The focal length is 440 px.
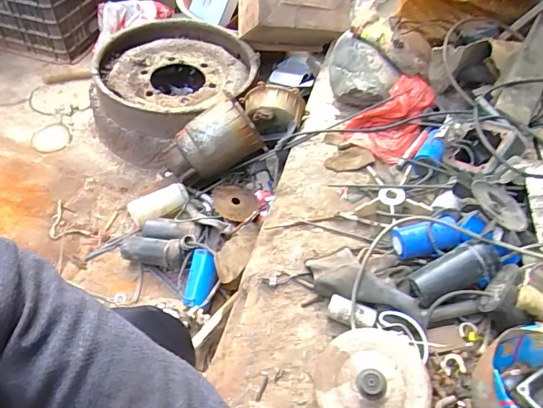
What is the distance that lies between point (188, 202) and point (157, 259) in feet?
0.502

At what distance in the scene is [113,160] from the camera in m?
1.116

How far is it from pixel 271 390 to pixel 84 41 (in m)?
1.268

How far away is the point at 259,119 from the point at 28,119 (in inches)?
26.77

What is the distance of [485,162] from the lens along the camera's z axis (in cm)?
78.7

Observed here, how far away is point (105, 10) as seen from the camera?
143.8 centimetres

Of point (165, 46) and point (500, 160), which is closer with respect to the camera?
point (500, 160)

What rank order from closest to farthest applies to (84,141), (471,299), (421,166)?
(471,299) < (421,166) < (84,141)

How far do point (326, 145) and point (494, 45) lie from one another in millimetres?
369

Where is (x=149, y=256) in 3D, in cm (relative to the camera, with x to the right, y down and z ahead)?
(-23.5, 10.1, 85.4)

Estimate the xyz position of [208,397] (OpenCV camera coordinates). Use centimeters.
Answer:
(-3.9, 12.1, 27.6)

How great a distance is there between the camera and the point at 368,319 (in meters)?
0.633

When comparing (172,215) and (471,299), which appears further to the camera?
(172,215)

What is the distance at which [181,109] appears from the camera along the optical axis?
1056 millimetres

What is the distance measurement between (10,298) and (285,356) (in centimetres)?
46.1

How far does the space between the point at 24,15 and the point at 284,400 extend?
4.324 feet

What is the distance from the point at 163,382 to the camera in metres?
0.258

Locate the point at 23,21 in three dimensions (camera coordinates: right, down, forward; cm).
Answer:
(-74.5, -55.0, 132.8)

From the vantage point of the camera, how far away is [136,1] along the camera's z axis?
1.457m

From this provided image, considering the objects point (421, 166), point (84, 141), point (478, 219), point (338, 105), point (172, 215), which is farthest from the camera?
point (84, 141)

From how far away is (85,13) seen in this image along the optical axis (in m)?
1.373

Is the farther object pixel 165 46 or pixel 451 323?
pixel 165 46

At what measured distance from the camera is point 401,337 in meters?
0.626
